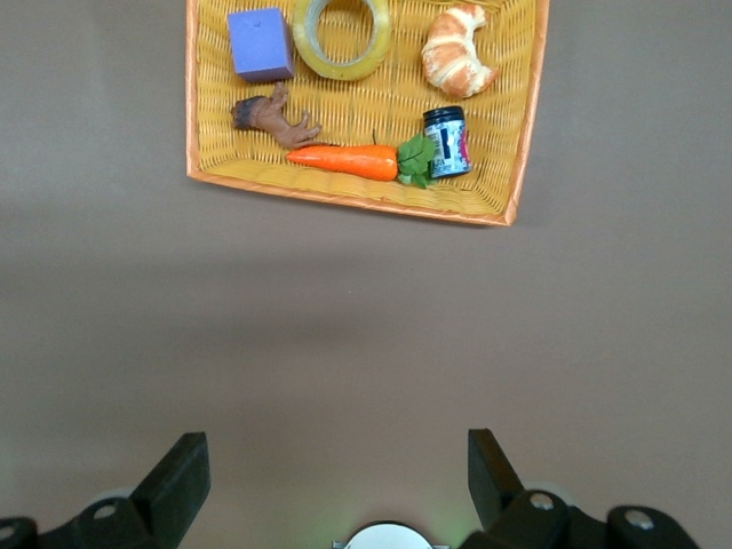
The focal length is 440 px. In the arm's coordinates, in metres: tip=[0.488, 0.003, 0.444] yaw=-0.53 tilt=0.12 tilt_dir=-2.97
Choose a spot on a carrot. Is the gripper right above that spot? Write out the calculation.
Carrot: at (367, 160)
Where the gripper would land: (386, 259)
Gap right in the picture ≈ -0.021 m
Gap up in the picture ≈ 0.125 m
Picture right, in the arm's axes = (cos(yaw), sin(yaw)) = (cos(-0.53), sin(-0.53)) = (0.863, -0.506)
Picture up, in the arm's axes = (-sin(yaw), cos(yaw)) = (0.506, 0.863)
Move = gap right × picture right + gap up × picture up = -0.021 × (0.863, -0.506) + 0.125 × (0.506, 0.863) = (0.045, 0.119) m
New position = tip + move = (0.488, 0.003) + (0.045, 0.119) = (0.533, 0.122) m
Length of the move = √(0.045² + 0.119²) = 0.127 m
Lined up (within 0.02 m)? 0.127 ≥ 0.02, so no
